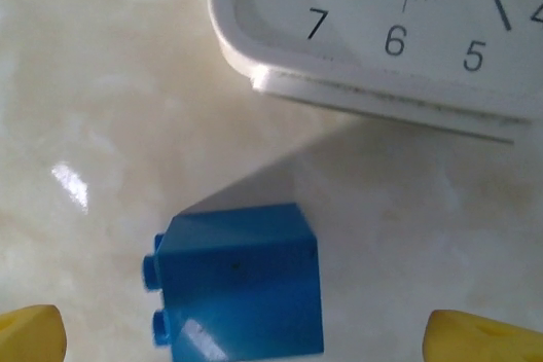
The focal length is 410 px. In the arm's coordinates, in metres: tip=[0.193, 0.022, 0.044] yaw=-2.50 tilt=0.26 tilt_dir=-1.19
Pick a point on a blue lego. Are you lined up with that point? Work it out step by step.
Blue lego: at (242, 286)
Where the gripper would land: (242, 320)
Error right in the picture ≈ 0.000 m
Error up in the picture ≈ 0.009 m
Picture right, in the arm's axes = (cos(yaw), sin(yaw)) = (cos(-2.50), sin(-2.50)) = (-0.801, -0.598)
Picture up, in the arm's axes = (-sin(yaw), cos(yaw)) = (0.598, -0.801)
Move = error right × picture right + error up × picture up = 0.000 × (-0.801, -0.598) + 0.009 × (0.598, -0.801) = (0.005, -0.007) m
Goal = tip + move = (0.193, 0.022) + (0.005, -0.007) = (0.198, 0.015) m
Length of the move = √(0.005² + (-0.007)²) = 0.009 m
Lined up (within 0.02 m)? 0.009 < 0.02, so yes
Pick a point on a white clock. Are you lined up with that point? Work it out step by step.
White clock: at (391, 14)
Where the gripper would land: (242, 320)
Error right in the picture ≈ 0.033 m
Error up in the picture ≈ 0.070 m
Picture right, in the arm's axes = (cos(yaw), sin(yaw)) = (cos(-2.50), sin(-2.50)) = (-0.801, -0.598)
Picture up, in the arm's axes = (-sin(yaw), cos(yaw)) = (0.598, -0.801)
Move = error right × picture right + error up × picture up = 0.033 × (-0.801, -0.598) + 0.070 × (0.598, -0.801) = (0.015, -0.076) m
Goal = tip + move = (0.193, 0.022) + (0.015, -0.076) = (0.208, -0.054) m
Length of the move = √(0.015² + (-0.076)²) = 0.077 m
Lined up (within 0.02 m)? 0.077 ≥ 0.02, so no
